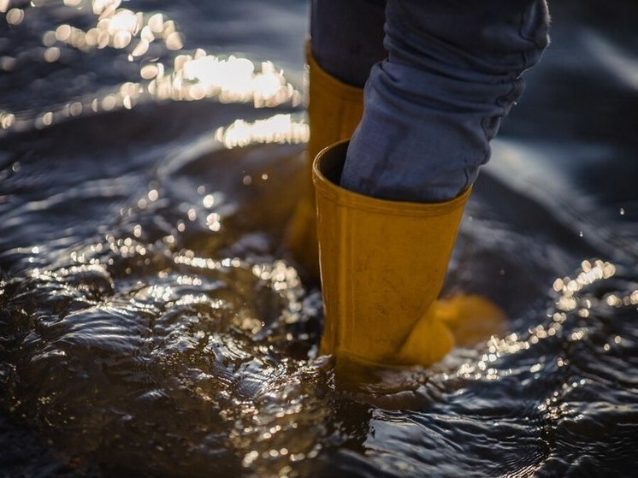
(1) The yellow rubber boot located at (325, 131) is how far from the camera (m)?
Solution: 1.32m
